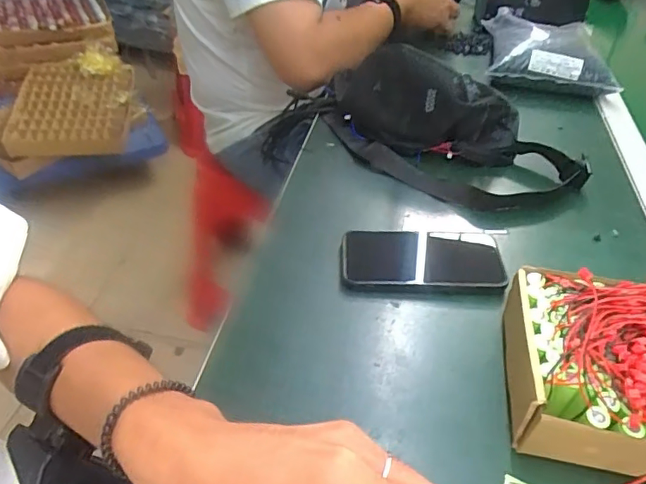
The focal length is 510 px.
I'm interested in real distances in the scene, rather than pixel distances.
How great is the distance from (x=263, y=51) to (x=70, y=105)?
100.2 cm

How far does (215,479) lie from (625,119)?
768 millimetres

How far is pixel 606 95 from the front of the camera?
2.419 feet

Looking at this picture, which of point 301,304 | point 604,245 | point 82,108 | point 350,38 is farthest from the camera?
point 82,108

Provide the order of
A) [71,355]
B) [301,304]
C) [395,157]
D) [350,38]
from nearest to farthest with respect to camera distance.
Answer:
[71,355] < [301,304] < [395,157] < [350,38]

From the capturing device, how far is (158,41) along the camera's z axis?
95.82 inches

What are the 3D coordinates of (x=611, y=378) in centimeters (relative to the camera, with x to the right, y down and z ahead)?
(18.6, 8.8, 32.0)

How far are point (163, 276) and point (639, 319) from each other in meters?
1.39

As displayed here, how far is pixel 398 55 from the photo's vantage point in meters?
0.61

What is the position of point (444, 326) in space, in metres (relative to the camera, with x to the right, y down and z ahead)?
(0.102, 0.071, 0.422)

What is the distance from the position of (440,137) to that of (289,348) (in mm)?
338

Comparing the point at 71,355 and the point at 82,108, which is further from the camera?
the point at 82,108

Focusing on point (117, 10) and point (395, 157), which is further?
point (117, 10)

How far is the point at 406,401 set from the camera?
1.208ft

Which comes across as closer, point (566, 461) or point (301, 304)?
point (566, 461)

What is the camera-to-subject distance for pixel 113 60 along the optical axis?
5.818 ft

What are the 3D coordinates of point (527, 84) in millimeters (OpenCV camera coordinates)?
(303, -234, 751)

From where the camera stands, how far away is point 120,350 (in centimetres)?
33.6

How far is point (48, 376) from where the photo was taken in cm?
32.3

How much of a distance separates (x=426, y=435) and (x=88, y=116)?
1521 mm

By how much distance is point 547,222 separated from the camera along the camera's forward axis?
1.750ft

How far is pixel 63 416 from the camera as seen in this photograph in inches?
12.72

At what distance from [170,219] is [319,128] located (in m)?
1.08
